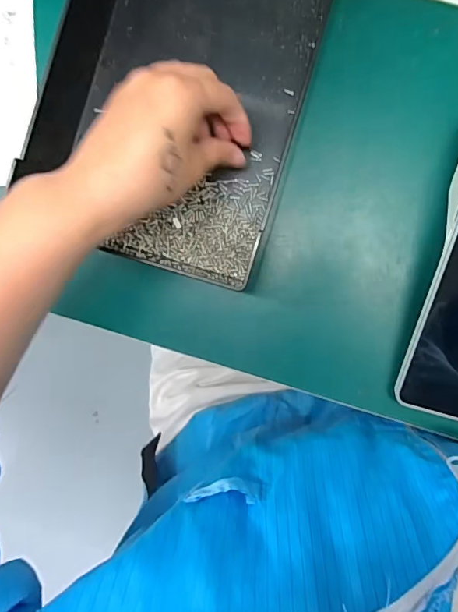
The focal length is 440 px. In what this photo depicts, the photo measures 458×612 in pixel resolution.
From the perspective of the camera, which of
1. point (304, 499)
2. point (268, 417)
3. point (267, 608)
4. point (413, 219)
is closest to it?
point (267, 608)

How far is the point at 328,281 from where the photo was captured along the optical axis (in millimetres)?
313

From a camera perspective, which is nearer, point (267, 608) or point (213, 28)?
point (267, 608)

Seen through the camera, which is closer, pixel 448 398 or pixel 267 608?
pixel 267 608

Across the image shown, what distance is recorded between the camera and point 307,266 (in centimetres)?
31.3

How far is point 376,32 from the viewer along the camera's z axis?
0.952ft

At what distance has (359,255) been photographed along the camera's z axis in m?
0.307

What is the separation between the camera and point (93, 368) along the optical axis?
1147 millimetres

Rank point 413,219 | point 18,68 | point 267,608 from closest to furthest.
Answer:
point 267,608, point 413,219, point 18,68

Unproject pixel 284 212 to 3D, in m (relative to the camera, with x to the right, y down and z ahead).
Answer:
(0.042, -0.068, 0.312)

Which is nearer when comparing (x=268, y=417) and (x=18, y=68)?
(x=18, y=68)

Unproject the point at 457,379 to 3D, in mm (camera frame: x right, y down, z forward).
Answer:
(183, 57, 339)

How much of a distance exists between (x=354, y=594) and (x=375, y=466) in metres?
0.071

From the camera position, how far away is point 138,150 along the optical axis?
0.224m

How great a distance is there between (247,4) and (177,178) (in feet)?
0.527

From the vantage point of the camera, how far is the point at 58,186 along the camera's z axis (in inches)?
8.96

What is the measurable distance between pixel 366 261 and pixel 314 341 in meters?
0.069

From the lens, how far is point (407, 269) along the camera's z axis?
0.991 ft

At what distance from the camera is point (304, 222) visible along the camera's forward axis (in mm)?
311

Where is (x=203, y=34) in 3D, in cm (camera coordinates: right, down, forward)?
(-1.7, -19.5, 30.7)

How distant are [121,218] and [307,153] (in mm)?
145

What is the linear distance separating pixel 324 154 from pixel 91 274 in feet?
0.627

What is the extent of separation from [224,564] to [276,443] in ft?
0.293
